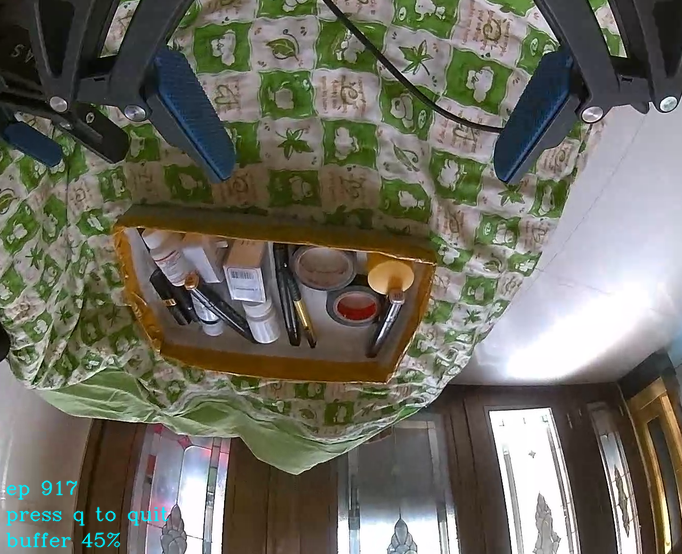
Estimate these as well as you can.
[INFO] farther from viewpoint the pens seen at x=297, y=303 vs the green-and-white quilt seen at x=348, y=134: the pens
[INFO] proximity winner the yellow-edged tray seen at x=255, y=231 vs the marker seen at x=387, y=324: the yellow-edged tray
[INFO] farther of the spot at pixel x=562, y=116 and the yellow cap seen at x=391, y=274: the yellow cap seen at x=391, y=274
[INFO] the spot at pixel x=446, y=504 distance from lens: 1041 millimeters
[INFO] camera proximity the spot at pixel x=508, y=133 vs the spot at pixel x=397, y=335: the spot at pixel x=508, y=133
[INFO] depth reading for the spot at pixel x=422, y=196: 240 millimeters
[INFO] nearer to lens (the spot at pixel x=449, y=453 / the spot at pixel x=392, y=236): the spot at pixel x=392, y=236
